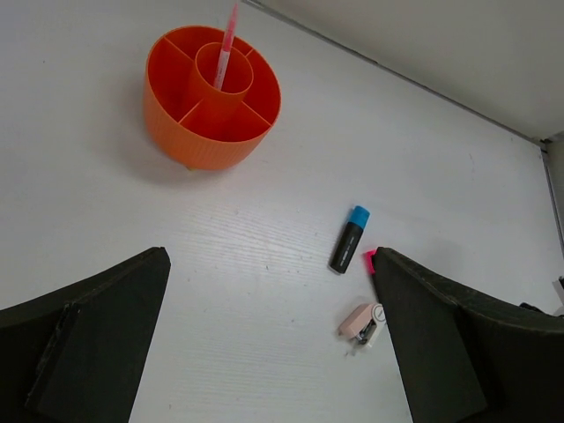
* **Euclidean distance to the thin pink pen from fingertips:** 11.4 inches
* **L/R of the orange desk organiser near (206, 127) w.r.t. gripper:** left
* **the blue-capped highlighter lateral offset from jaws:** right by 4.3 inches
